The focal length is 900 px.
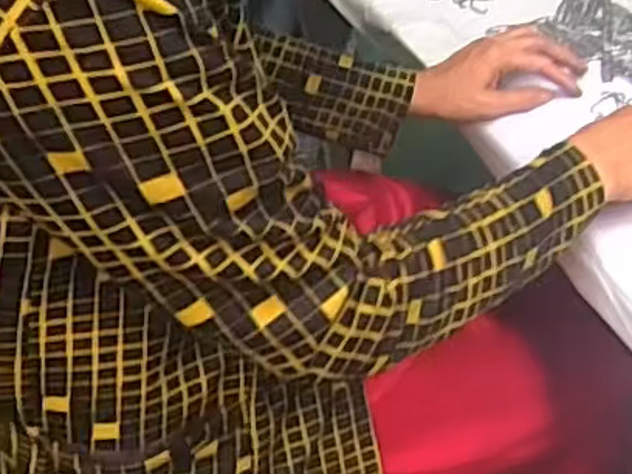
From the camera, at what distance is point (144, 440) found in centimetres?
57.2

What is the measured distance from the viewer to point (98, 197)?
0.406 metres

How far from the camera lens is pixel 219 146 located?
40.6 cm

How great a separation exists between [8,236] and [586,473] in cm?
73.9

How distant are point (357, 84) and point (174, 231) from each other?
0.368 m

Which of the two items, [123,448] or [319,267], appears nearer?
[319,267]

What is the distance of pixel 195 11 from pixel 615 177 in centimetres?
33.0

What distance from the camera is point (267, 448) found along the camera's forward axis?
0.630 meters

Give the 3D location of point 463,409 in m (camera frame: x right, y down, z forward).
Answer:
(0.125, 0.146, 0.751)

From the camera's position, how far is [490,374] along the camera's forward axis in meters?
0.745

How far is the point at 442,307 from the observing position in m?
0.533

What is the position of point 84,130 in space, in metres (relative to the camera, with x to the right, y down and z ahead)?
(-0.096, -0.044, 0.382)

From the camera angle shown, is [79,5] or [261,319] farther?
[261,319]

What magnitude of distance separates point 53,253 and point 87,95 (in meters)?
0.131

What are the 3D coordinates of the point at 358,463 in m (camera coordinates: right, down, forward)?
(0.032, 0.169, 0.674)

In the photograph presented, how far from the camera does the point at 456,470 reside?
766 millimetres

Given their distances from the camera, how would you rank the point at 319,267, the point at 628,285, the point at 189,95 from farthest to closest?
the point at 628,285 > the point at 319,267 > the point at 189,95

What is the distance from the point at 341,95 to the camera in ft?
2.497

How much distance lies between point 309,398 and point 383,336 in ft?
0.497

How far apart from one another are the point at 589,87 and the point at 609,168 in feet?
0.644

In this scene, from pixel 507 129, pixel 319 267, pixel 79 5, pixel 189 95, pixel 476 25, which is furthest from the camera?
pixel 476 25

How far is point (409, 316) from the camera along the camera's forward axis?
1.713 ft

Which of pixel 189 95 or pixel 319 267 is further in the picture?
pixel 319 267
